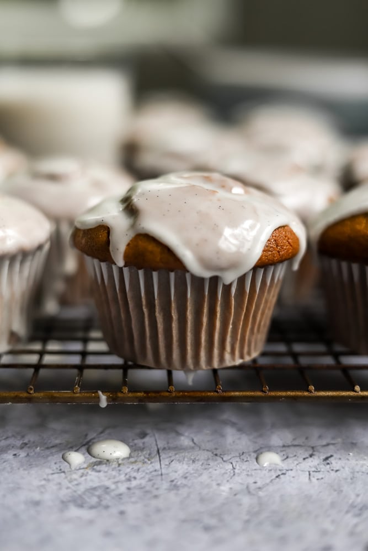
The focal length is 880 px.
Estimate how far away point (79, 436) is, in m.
0.282
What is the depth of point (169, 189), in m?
0.289
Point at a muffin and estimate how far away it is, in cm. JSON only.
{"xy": [187, 268], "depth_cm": 27.4}
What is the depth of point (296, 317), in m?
0.365
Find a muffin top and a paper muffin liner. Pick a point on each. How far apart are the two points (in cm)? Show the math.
Muffin top: at (192, 227), depth ≈ 27.5 cm
Paper muffin liner: at (185, 314), depth ≈ 29.1 cm
Gap in the image plane ≈ 2.8 cm
Depth gap = 29.1 − 27.5 = 1.6 cm
Straight-line distance = √(gap in the image plane² + depth gap²) = √(2.8² + 1.6²) = 3.2 cm
